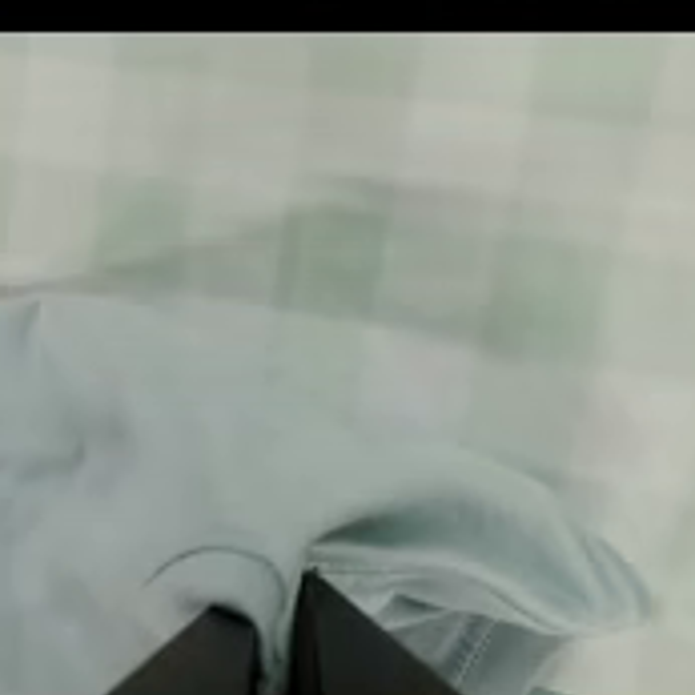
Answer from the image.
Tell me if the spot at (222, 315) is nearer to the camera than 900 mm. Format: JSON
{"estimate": true}
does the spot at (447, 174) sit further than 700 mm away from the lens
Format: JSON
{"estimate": false}
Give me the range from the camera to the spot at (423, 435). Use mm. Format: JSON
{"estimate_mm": 343}
